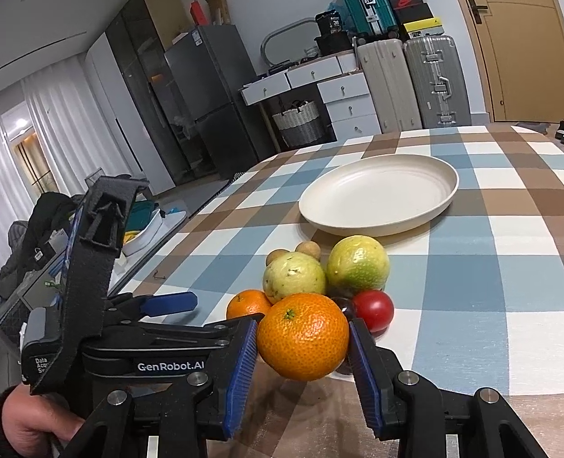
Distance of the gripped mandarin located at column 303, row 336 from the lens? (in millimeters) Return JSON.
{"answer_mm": 110}
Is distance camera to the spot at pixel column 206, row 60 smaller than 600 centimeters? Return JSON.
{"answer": true}
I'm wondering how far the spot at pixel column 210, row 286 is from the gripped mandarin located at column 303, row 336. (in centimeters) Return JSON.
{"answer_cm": 27}
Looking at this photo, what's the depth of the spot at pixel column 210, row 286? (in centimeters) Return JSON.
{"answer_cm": 35}
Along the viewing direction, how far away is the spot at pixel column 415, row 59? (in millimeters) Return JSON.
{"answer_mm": 1655}
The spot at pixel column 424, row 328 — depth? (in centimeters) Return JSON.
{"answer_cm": 19}
